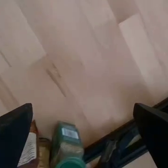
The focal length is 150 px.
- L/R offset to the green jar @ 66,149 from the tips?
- 1.7 cm left
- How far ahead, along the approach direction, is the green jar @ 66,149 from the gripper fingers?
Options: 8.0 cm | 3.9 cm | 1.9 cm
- 8.0 cm
